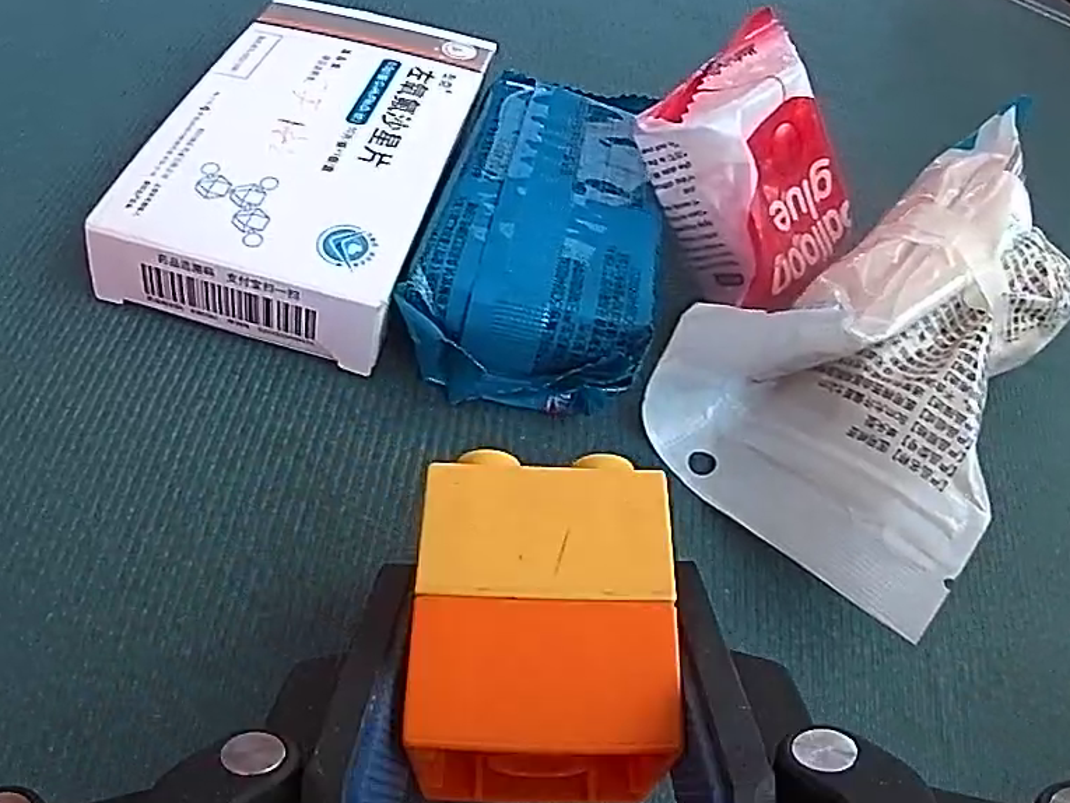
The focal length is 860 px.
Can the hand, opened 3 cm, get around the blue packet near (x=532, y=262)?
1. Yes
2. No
2. No
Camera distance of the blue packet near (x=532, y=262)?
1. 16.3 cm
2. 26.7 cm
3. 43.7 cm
1. 16.3 cm
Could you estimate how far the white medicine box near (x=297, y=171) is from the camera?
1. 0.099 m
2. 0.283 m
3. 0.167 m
3. 0.167 m
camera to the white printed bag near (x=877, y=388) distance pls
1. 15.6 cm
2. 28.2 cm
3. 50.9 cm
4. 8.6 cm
1. 15.6 cm
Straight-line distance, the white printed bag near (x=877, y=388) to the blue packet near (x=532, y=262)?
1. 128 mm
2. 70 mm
2. 70 mm
